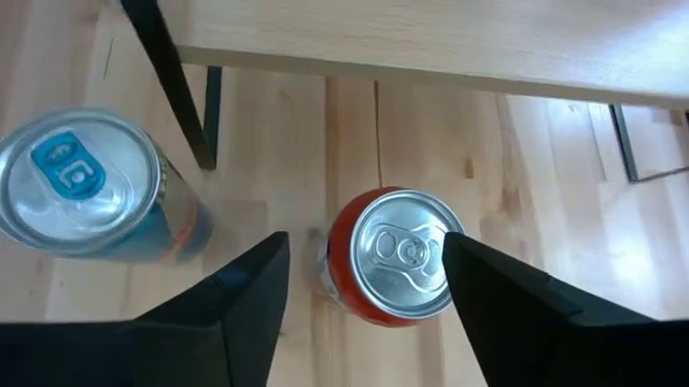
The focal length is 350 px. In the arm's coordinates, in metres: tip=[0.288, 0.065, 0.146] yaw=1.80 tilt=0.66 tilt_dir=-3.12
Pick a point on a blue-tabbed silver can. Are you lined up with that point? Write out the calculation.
Blue-tabbed silver can: at (81, 188)
Spot straight below the gripper: (353, 259)
Gap right in the picture ~ -0.098 m
Gap up in the picture ~ 0.021 m
Picture right, in the arm's axes = (cos(yaw), sin(yaw)) = (cos(1.80), sin(1.80)) = (-0.227, 0.974)
Picture up, in the arm's axes = (-sin(yaw), cos(yaw)) = (-0.974, -0.227)
Move = gap right * picture right + gap up * picture up = -0.098 * (-0.227, 0.974) + 0.021 * (-0.974, -0.227) = (0.002, -0.100) m
New position = tip + move = (0.288, 0.065) + (0.002, -0.100) = (0.290, -0.035) m
Distance to move = sqrt(0.002**2 + (-0.100)**2) = 0.100 m
Lined up (within 0.02 m)? 0.100 >= 0.02, so no
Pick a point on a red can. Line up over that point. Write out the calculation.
Red can: at (395, 269)
Spot straight below the gripper: (353, 259)
Gap right in the picture ~ 0.019 m
Gap up in the picture ~ -0.003 m
Picture right, in the arm's axes = (cos(yaw), sin(yaw)) = (cos(1.80), sin(1.80)) = (-0.227, 0.974)
Picture up, in the arm's axes = (-sin(yaw), cos(yaw)) = (-0.974, -0.227)
Move = gap right * picture right + gap up * picture up = 0.019 * (-0.227, 0.974) + (-0.003) * (-0.974, -0.227) = (-0.001, 0.019) m
New position = tip + move = (0.288, 0.065) + (-0.001, 0.019) = (0.287, 0.084) m
Distance to move = sqrt((-0.001)**2 + 0.019**2) = 0.019 m
Lined up to begin with (within 0.02 m)? 0.019 < 0.02, so yes
